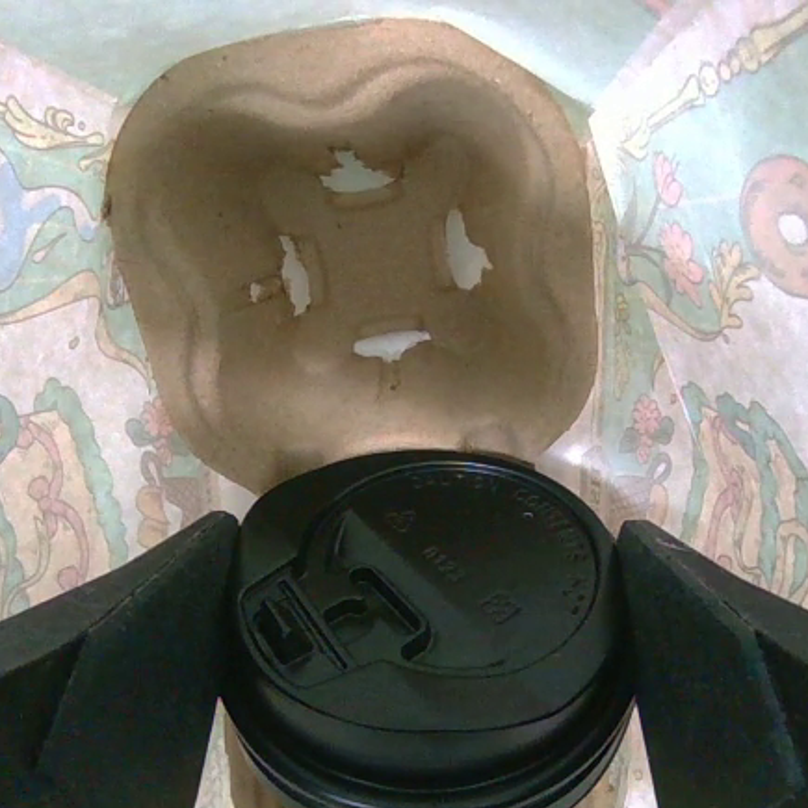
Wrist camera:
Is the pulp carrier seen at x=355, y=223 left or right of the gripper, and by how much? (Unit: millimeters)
left: 16 millimeters

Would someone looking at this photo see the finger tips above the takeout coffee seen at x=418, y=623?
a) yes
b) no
a)

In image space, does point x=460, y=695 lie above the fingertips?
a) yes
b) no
b)

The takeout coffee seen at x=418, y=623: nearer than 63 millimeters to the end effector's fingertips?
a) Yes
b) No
a)

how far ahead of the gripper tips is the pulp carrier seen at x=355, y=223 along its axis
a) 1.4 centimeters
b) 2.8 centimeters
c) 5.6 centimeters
c)

